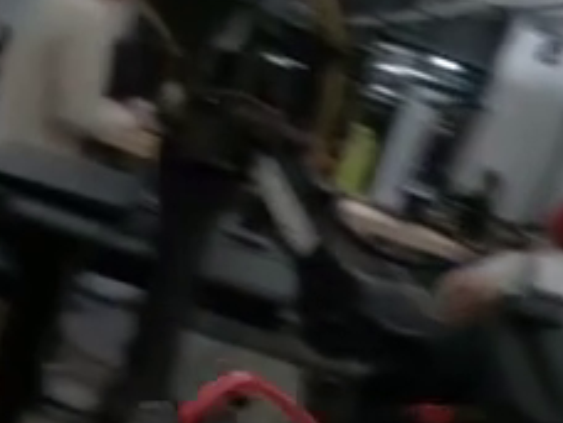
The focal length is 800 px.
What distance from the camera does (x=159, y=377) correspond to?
70.4 centimetres

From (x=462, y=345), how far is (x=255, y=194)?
0.23 metres

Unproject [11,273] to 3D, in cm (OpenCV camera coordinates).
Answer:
(-37.1, 8.3, 105.8)

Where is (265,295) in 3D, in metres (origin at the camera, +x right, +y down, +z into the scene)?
(-0.027, 0.120, 1.157)

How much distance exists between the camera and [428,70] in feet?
16.77

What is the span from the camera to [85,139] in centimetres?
238.7

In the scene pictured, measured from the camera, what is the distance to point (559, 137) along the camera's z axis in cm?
516.8

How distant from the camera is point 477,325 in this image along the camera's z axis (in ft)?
1.52

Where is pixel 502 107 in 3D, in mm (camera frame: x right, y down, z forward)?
(1240, -586, 5153)

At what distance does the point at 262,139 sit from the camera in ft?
2.12

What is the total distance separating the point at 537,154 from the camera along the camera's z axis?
5172 millimetres

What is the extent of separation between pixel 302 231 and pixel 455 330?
0.14 metres

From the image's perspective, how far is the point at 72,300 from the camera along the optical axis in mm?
1098

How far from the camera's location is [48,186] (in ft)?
3.72

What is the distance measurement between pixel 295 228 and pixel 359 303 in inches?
3.69
